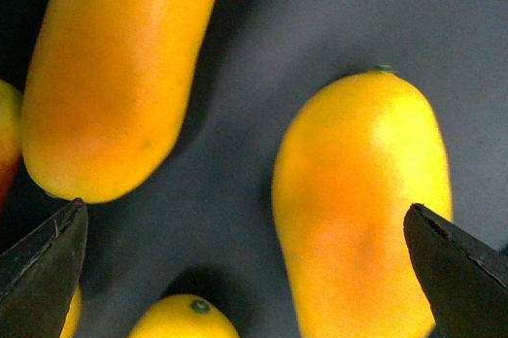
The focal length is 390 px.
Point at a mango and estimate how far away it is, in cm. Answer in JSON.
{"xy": [361, 155], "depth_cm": 12.0}
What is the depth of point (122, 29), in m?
0.12
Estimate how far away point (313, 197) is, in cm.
12.8
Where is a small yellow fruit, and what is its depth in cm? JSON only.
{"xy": [182, 325], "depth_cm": 15.8}
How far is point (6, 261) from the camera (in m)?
0.07
